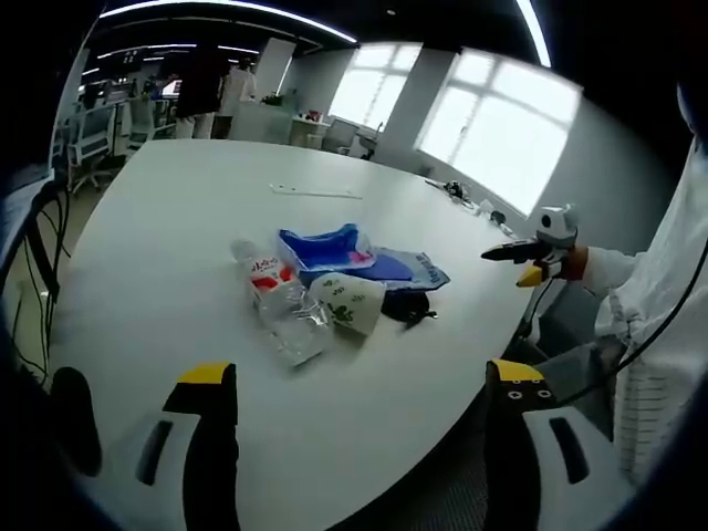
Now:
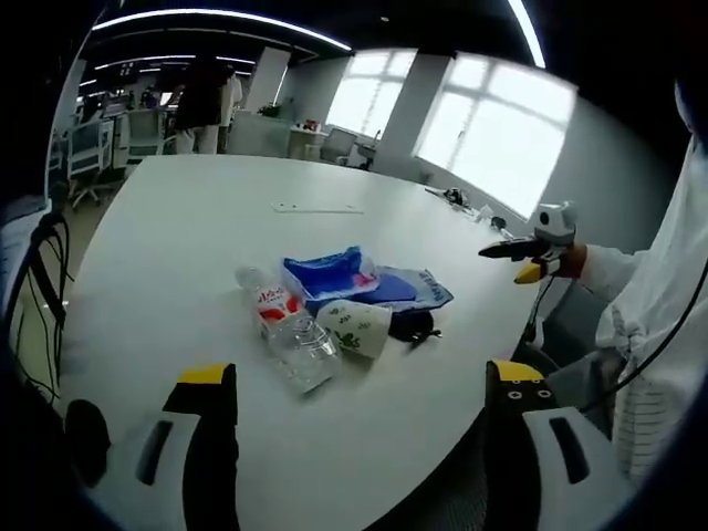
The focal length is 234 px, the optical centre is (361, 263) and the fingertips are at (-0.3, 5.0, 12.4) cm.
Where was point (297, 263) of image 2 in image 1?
[293, 235]
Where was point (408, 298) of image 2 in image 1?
[404, 278]
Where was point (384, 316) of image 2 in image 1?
[378, 291]
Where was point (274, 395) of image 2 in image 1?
[265, 368]
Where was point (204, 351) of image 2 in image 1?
[196, 324]
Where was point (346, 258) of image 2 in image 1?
[343, 234]
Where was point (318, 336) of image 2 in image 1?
[310, 306]
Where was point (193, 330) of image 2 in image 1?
[186, 301]
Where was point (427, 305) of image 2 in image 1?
[423, 287]
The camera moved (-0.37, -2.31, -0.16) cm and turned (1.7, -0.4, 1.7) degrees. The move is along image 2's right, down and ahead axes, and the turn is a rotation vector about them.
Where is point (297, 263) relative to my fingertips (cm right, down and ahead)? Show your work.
Same point in image 1: (293, 235)
Lens distortion: small
With the camera's turn undone = (293, 235) rotated by (-1.7, 0.4, -1.7) degrees = (294, 244)
Shift in y = 244 - 263 = -19 px
Pixels from centre = 244 - 263 = -19 px
Depth = (focal length * move down - pixels from centre * move ahead) / shift = (234 * (-2.31) - (-19) * (-0.16)) / (-19) = (-540.54 - 3.04) / (-19) = -543.58 / (-19) = 28.6 cm
Right of the camera: about -8.0 cm
Down from the camera: about 0.0 cm
Offset = (right, down, depth) - fingertips = (-8.0, 0.0, 28.6) - (-0.3, 5.0, 12.4) = (-7.7, -5.0, 16.2) cm
Between the fingers? no
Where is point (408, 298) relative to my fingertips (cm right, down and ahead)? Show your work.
Same point in image 1: (404, 278)
Lens distortion: small
With the camera's turn undone = (404, 278) rotated by (-1.7, 0.4, -1.7) degrees = (406, 284)
Shift in y = 284 - 298 = -14 px
Pixels from centre = 284 - 263 = 21 px
Depth = (focal length * move down - pixels from centre * move ahead) / shift = (234 * (-2.31) - 21 * (-0.16)) / (-14) = (-540.54 - (-3.36)) / (-14) = -537.18 / (-14) = 38.4 cm
Right of the camera: about 8.0 cm
Down from the camera: about 5.8 cm
Offset = (right, down, depth) - fingertips = (8.0, 5.8, 38.4) - (-0.3, 5.0, 12.4) = (8.3, 0.8, 26.0) cm
Between the fingers? no
